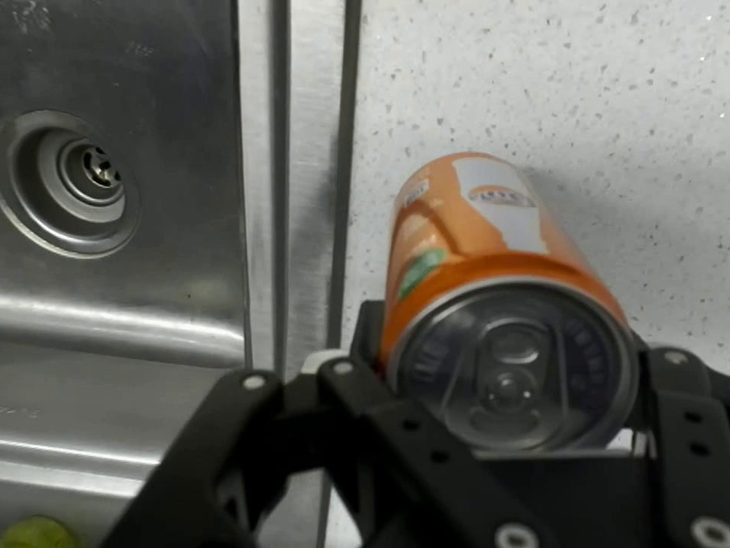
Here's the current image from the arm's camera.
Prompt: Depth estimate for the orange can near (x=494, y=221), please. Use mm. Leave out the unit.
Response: 141

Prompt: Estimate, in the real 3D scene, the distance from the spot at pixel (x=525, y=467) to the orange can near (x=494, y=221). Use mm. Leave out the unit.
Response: 66

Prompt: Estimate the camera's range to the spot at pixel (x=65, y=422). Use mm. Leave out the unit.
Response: 374

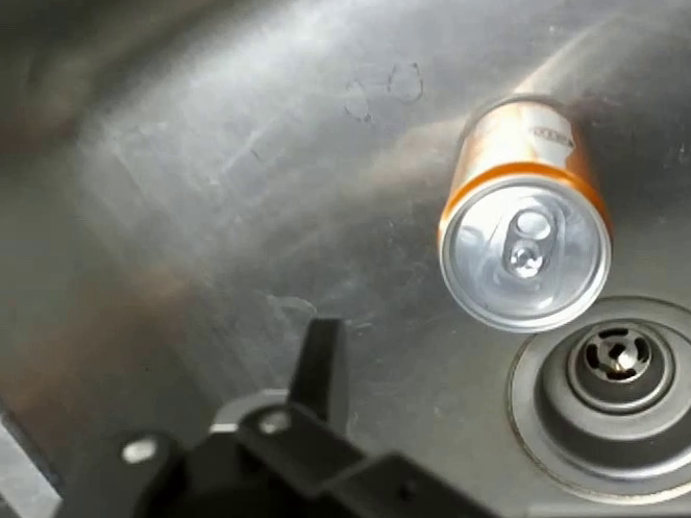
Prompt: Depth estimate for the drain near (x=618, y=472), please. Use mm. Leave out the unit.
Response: 353

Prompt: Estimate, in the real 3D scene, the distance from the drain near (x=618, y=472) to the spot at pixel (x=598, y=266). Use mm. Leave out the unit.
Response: 172

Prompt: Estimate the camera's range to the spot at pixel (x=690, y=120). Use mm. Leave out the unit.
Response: 300

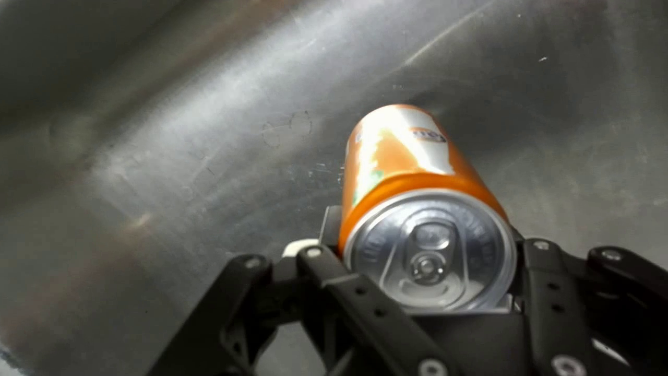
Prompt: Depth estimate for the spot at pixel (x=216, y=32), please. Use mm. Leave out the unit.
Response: 221

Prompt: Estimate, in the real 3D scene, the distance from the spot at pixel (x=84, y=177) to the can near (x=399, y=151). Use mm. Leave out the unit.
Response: 219

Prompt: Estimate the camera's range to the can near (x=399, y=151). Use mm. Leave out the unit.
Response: 140

